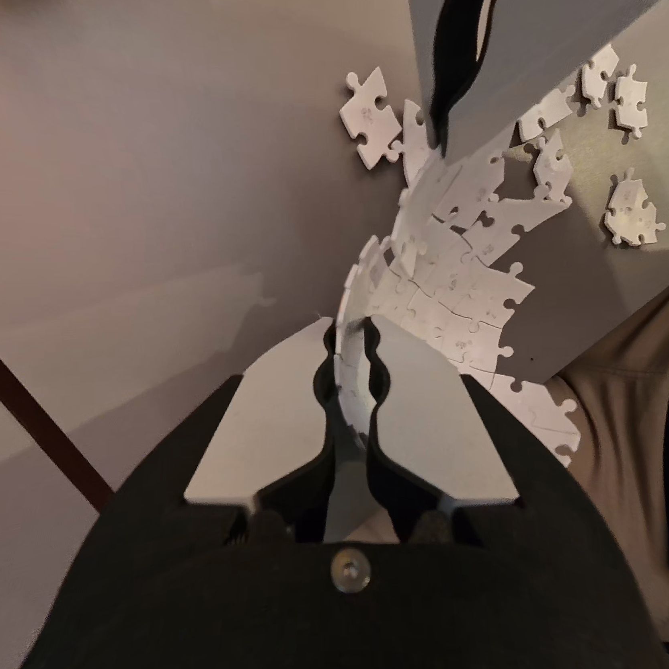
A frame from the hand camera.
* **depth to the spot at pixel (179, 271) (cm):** 13.5
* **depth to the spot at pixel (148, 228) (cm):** 13.1
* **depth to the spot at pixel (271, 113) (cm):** 14.1
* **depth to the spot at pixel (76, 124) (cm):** 12.2
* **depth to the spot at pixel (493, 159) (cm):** 14.2
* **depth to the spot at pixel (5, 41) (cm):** 11.6
